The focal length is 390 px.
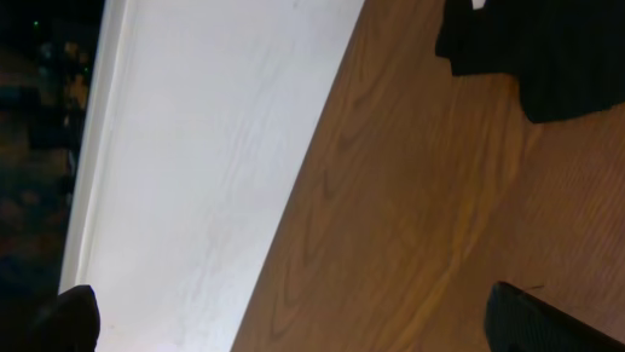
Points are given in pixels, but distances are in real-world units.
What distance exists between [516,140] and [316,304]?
0.437 metres

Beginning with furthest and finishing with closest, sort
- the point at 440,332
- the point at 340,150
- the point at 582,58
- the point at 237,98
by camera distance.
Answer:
1. the point at 340,150
2. the point at 237,98
3. the point at 440,332
4. the point at 582,58

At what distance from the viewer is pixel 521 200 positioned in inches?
18.58

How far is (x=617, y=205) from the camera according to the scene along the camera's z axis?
1.332 feet

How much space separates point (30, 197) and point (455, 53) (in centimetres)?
265.4

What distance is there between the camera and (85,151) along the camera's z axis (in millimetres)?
541

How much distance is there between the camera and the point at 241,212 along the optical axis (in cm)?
73.5

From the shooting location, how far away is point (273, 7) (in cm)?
57.7

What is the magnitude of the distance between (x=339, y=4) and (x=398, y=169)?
0.938 ft

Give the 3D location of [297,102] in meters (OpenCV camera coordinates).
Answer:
(-0.026, -0.129, 0.688)

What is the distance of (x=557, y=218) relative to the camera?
1.454 feet

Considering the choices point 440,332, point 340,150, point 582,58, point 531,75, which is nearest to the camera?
point 582,58

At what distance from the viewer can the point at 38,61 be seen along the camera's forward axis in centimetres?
205.5

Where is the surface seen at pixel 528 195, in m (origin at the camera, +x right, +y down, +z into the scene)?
(0.249, 0.022, 0.465)

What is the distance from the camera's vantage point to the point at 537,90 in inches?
16.99

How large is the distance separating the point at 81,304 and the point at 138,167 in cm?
53.1

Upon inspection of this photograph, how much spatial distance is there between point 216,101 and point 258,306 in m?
0.480

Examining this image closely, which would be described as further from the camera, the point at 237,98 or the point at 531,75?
the point at 237,98

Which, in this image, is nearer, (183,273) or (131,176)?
(131,176)

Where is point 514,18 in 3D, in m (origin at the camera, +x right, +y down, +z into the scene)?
(0.212, -0.165, 0.421)

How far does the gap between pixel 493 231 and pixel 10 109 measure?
2522mm

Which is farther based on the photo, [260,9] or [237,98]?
[237,98]

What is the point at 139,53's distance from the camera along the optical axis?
0.501m
